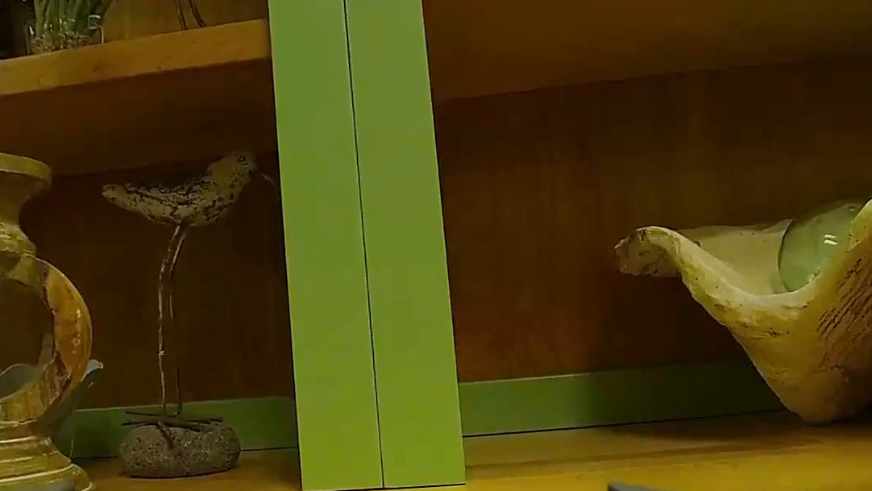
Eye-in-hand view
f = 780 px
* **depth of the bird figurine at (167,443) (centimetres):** 60.1
